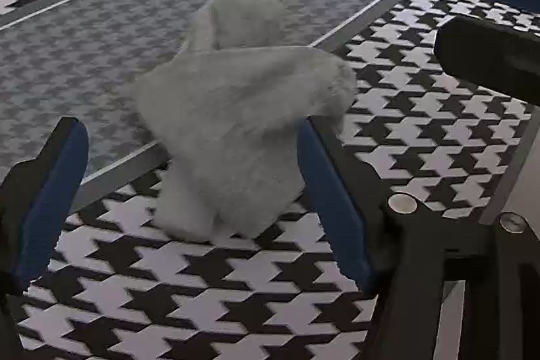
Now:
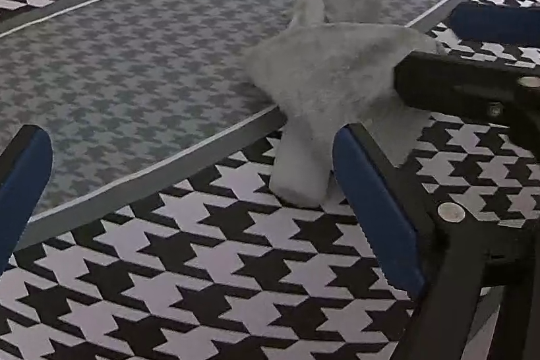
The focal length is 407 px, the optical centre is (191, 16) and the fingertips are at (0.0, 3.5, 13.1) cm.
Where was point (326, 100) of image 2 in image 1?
[208, 134]
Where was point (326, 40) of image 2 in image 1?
[213, 69]
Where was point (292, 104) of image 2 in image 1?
[172, 139]
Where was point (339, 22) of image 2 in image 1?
[230, 48]
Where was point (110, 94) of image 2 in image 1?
[5, 128]
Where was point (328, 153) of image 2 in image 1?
[209, 188]
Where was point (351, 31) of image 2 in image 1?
[241, 57]
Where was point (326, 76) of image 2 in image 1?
[212, 108]
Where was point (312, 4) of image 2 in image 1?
[202, 30]
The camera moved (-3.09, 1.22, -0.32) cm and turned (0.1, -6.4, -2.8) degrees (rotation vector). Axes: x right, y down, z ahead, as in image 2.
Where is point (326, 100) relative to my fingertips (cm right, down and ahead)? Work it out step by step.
Match in image 1: (208, 134)
Lens distortion: too large to triangulate
Depth by eye ~ 15.0 cm
Right of the camera ~ 5.3 cm
Down from the camera ~ 3.3 cm
Offset = (right, down, depth) - fingertips = (5.3, 3.3, 15.0) - (0.0, 3.5, 13.1) = (5.3, -0.2, 1.9) cm
Would the fingertips close on that exact spot? no
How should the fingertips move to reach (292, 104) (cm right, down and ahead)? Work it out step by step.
Match in image 1: (172, 139)
Lens distortion: small
With the camera's turn undone = (172, 139) rotated by (-0.1, 6.4, 2.8) degrees = (211, 140)
Parallax in x = 211 - 292 = -81 px
Pixels from centre = 211 - 191 = 20 px
Depth = (focal length * move right - pixels from centre * move ahead) / parallax = (407 * (-3.09) - 20 * (-0.32)) / (-81) = (-1257.63 - (-6.4)) / (-81) = -1251.23 / (-81) = 15.4 cm
Right of the camera ~ 4.0 cm
Down from the camera ~ 3.5 cm
Offset = (right, down, depth) - fingertips = (4.0, 3.5, 15.4) - (0.0, 3.5, 13.1) = (4.0, 0.0, 2.3) cm
Would the fingertips close on that exact spot? no
